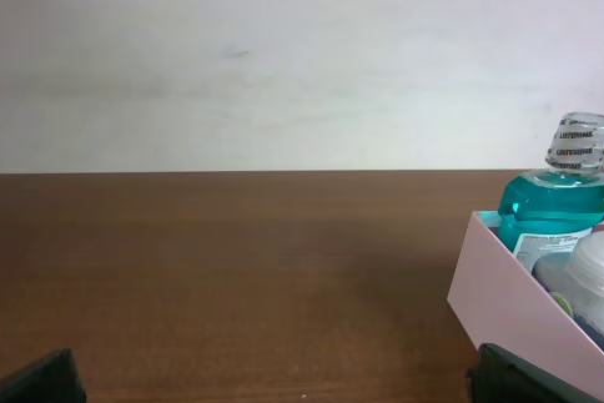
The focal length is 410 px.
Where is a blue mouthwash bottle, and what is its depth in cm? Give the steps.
Location: (557, 202)
Edge pixels: (542, 170), (601, 219)
Size in the image = sqrt((601 - 542)^2 + (219 - 170)^2) = 77 px
Actual size ≈ 5.3 cm
Distance from the camera = focal length * actual size / size in the image = 410 * 5.3 / 77 = 28.2 cm
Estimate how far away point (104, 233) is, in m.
0.47
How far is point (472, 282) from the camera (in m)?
0.32
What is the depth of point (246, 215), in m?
0.51
